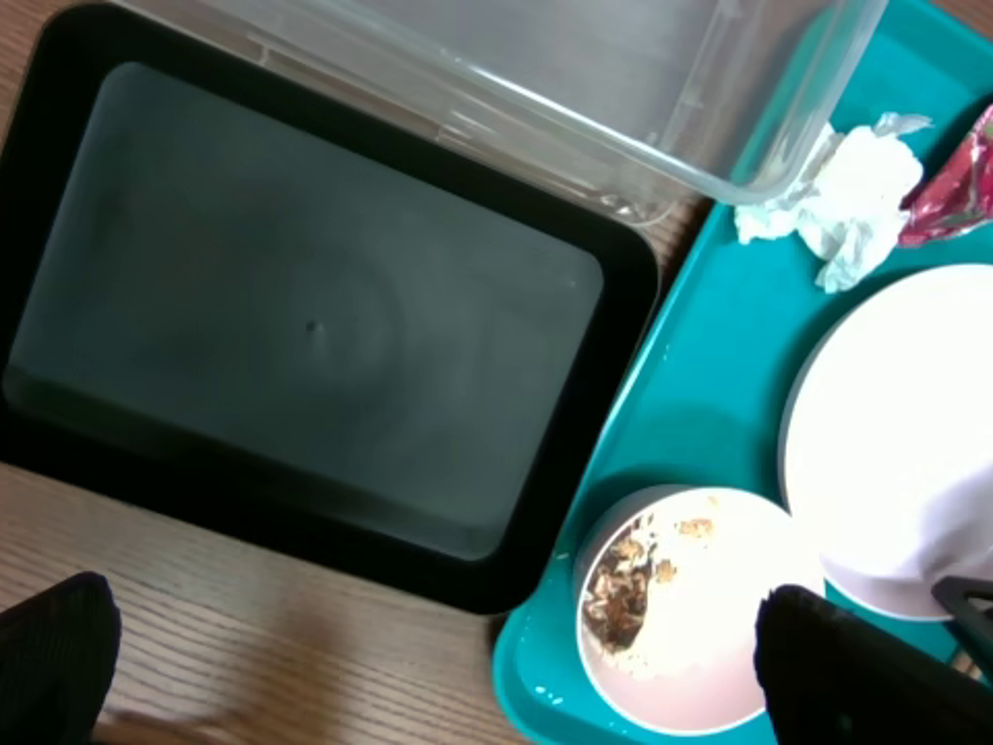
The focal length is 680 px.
Along the horizontal axis, does the gripper sit right of the tissue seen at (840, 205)?
A: Yes
B: No
B

The gripper stays where it is. In which sideways direction in the picture should the round white plate seen at (942, 423) be moved to line up with it?
A: right
B: left
B

Assuming the round white plate seen at (942, 423) stays put, should the tissue be carried down or up in the picture to reach it?
A: down
B: up
A

